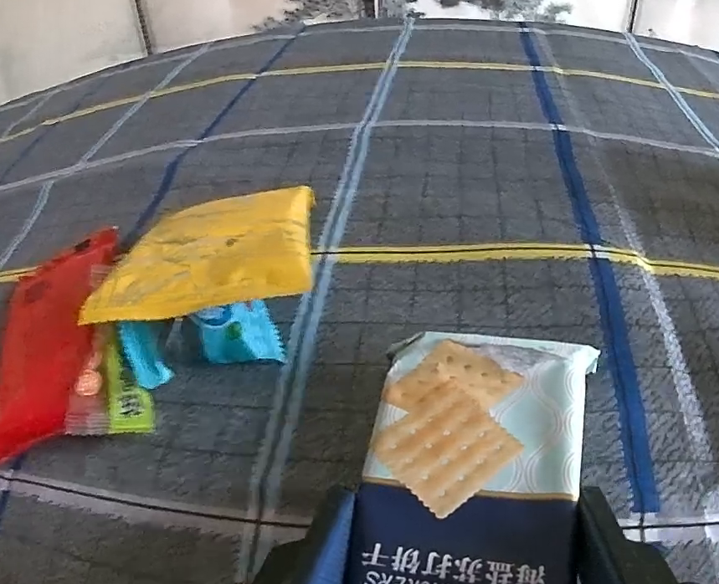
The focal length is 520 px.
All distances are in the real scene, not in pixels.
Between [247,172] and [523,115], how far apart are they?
15.8cm

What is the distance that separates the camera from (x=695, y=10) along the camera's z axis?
0.753 m

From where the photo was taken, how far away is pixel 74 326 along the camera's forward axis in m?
0.176

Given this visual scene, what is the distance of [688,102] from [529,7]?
66.7 cm

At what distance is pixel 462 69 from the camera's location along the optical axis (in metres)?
0.340

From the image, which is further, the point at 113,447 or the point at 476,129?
the point at 476,129

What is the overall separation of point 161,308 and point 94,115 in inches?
13.52

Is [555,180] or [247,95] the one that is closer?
[555,180]

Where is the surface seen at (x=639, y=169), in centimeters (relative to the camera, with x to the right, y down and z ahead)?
(13.8, -6.7, 23.0)

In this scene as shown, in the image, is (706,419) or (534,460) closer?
(534,460)

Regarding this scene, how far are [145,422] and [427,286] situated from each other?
10.8 cm

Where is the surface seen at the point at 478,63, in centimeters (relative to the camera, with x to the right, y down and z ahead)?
(8.0, -17.2, 34.8)

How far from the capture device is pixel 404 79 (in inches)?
13.13

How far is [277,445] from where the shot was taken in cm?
14.6

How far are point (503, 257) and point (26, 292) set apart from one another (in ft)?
0.692

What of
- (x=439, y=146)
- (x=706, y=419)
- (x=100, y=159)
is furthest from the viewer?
(x=100, y=159)

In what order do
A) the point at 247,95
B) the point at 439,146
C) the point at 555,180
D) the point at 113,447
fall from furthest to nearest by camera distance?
the point at 247,95 → the point at 439,146 → the point at 555,180 → the point at 113,447

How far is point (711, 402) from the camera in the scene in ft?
0.431

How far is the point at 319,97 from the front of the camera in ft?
1.063

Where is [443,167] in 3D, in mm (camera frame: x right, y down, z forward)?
(38, -60, 241)

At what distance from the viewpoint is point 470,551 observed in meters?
0.094

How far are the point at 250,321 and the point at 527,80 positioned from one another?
26.2 centimetres

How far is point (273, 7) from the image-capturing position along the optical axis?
874 millimetres
